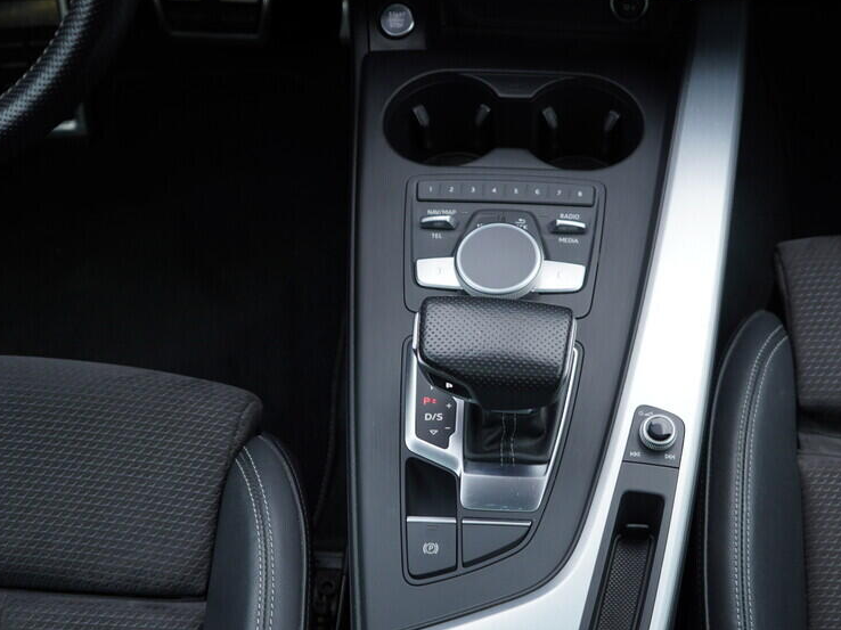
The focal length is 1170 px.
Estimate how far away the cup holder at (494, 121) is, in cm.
95.3
